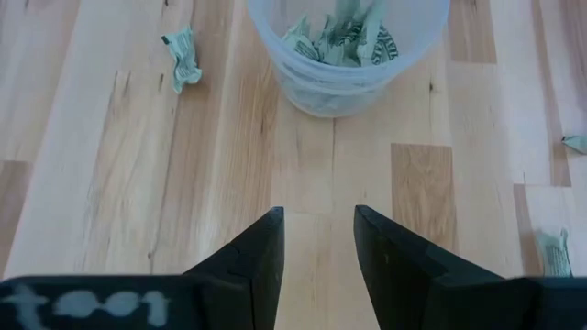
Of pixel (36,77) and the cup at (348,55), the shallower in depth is the cup at (348,55).
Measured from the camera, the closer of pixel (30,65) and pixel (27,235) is pixel (27,235).
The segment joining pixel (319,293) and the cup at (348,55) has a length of 15 cm.
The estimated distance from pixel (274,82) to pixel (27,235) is 21 cm.
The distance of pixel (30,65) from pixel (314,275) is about 28 cm.
